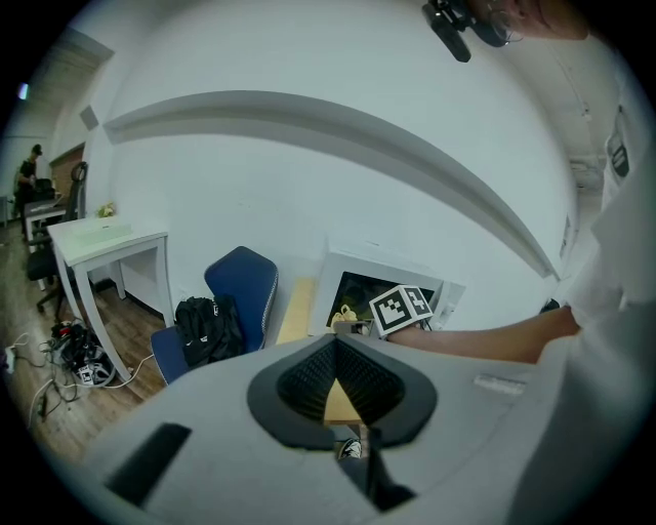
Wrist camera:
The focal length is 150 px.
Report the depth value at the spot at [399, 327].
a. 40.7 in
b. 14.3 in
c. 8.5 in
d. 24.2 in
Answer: c. 8.5 in
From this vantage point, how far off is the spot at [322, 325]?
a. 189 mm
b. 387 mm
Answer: b. 387 mm
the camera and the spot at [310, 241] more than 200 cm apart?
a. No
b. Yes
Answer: a. No
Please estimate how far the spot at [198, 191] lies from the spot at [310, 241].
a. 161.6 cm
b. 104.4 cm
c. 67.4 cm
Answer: c. 67.4 cm
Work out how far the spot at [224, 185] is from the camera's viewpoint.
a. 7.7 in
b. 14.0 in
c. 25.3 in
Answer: c. 25.3 in
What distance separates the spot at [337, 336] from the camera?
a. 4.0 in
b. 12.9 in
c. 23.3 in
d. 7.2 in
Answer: a. 4.0 in
